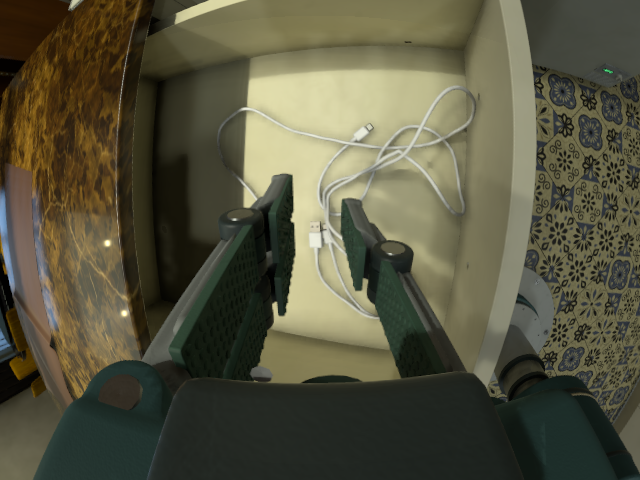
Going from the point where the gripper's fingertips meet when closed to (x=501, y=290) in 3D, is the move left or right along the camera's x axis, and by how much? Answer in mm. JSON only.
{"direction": "right", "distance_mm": 121}

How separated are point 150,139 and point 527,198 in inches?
19.09

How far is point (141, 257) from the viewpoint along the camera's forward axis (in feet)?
1.299

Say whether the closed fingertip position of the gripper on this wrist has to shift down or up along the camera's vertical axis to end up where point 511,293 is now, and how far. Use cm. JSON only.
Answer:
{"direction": "down", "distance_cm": 4.1}

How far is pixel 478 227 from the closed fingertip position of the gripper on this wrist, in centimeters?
14.5

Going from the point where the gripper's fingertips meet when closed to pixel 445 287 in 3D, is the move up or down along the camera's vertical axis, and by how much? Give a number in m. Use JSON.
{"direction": "down", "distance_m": 0.061}

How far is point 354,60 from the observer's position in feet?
0.939

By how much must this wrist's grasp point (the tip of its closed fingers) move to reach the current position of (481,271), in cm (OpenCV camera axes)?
(12.8, 3.1, 2.4)

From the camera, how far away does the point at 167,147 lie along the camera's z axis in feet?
1.250

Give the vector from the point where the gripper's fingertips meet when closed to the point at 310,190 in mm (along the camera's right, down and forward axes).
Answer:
(-10, -52, 156)

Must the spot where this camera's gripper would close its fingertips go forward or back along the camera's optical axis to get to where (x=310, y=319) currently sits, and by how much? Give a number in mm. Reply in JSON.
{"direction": "forward", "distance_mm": 189}

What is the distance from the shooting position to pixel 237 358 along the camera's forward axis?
9.3 centimetres

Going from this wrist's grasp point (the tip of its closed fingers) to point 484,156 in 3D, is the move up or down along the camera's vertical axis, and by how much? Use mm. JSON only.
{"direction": "up", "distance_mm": 65}

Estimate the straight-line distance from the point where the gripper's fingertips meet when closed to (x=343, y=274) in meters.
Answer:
0.174

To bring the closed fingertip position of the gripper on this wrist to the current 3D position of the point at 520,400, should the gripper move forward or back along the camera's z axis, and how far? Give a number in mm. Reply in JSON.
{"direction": "back", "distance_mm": 136}

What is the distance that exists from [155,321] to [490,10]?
0.534 m

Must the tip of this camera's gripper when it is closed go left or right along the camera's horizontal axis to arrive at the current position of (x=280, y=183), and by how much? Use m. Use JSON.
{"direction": "left", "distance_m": 0.021}

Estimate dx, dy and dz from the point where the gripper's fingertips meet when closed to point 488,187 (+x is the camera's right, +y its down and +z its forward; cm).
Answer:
(13.4, -3.6, 2.0)

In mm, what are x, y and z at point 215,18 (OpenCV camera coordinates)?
(-103, -219, 210)

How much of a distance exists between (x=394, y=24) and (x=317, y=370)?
0.378m
